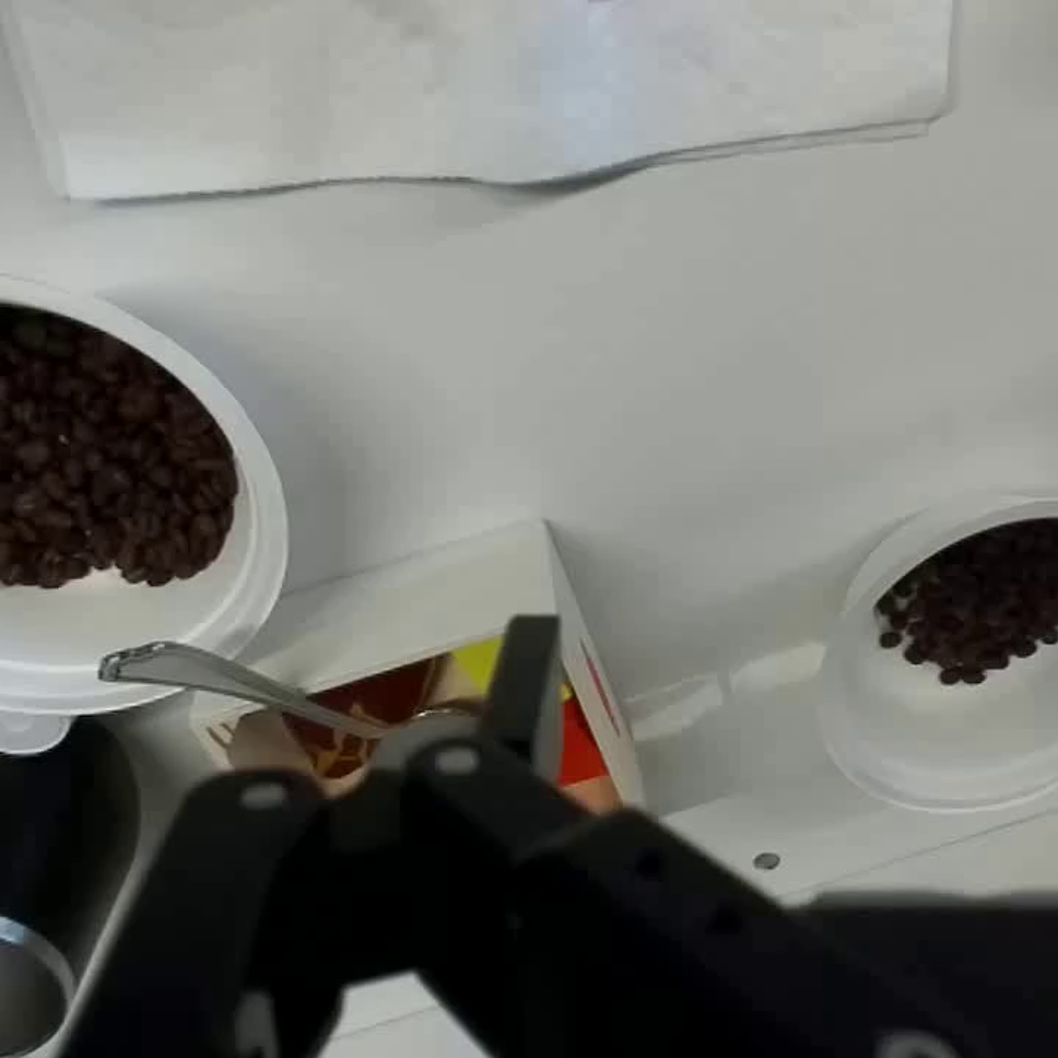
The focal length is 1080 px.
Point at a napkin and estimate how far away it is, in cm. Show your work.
Location: (490, 97)
Edges: (25, 101), (947, 101)
Span in the image = 947 - 25 = 922 px
True span: about 28.3 cm
Distance from the camera = focal length * true span / span in the image = 1080 * 28.3 / 922 = 33.1 cm
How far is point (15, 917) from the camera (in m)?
0.35
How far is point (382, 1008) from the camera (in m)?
0.57
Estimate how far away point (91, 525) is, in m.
0.38
